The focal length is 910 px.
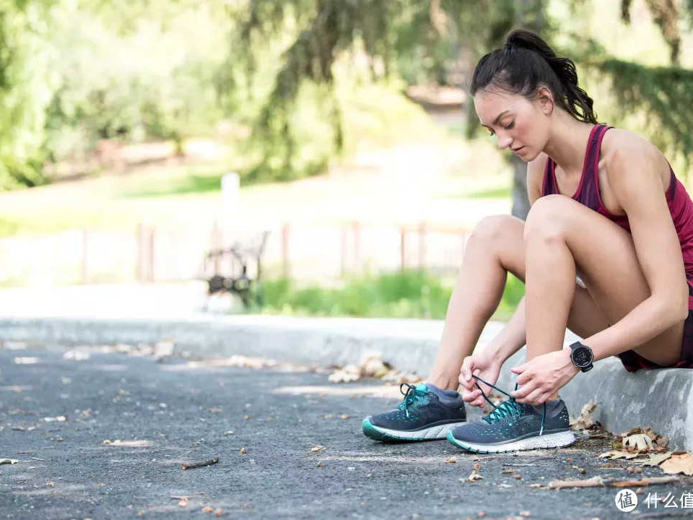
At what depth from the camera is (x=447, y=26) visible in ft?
31.6

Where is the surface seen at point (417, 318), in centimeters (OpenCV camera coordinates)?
(63, 51, 808)

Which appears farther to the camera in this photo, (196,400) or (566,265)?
(196,400)

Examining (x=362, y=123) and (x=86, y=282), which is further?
(x=362, y=123)

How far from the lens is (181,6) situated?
12.0 m

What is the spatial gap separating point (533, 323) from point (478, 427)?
40 centimetres

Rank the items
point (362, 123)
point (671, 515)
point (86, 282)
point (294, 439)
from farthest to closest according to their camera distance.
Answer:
point (362, 123), point (86, 282), point (294, 439), point (671, 515)

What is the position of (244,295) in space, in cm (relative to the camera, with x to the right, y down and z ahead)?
(-112, 39, 1005)

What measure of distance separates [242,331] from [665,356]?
13.4ft

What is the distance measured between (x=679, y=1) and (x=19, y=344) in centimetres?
687

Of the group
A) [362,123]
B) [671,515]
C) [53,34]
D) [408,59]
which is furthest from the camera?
[362,123]

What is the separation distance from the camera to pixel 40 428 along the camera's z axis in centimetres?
380

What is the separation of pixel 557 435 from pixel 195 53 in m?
35.1

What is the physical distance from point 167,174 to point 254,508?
41280 millimetres

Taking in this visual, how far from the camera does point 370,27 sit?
28.3ft

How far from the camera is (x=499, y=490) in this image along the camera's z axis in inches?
97.9

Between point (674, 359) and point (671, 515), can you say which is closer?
point (671, 515)

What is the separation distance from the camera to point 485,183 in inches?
1538

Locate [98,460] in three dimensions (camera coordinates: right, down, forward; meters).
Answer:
(-0.83, 0.67, 3.07)

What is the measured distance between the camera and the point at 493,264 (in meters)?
3.18

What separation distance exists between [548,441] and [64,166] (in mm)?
44244

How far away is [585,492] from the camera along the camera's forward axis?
2.41 m

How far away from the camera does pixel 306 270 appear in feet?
55.9
